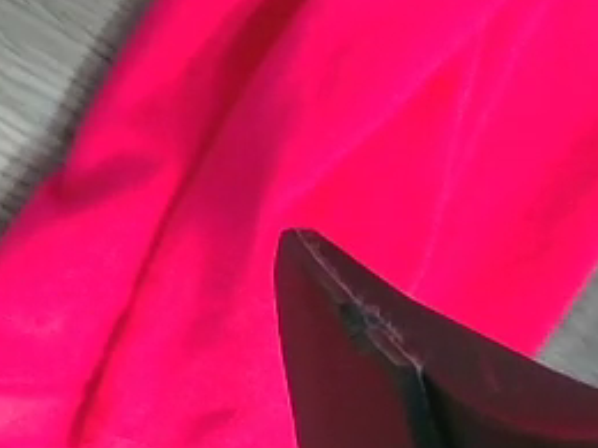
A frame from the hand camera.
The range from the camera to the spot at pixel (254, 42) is nineteen centimetres.
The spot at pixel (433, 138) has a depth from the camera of twenty-one centimetres.
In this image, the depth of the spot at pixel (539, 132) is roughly twenty-four centimetres.
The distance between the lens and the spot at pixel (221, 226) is twenty-one centimetres.
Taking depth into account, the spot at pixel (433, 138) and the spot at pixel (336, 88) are three centimetres apart.
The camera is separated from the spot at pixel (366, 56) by twenty centimetres.
